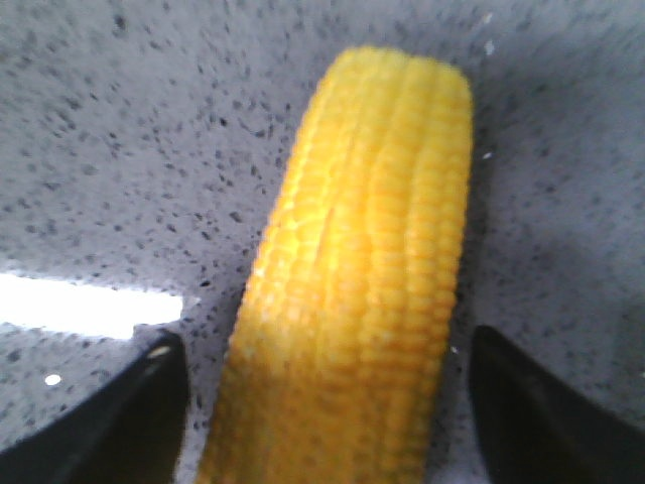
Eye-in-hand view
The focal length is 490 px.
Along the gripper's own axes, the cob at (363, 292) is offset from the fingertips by 0.3 inches to the right, 1.0 inches up and 0.4 inches back.
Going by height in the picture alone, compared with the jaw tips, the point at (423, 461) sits lower.
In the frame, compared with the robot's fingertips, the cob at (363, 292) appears higher.
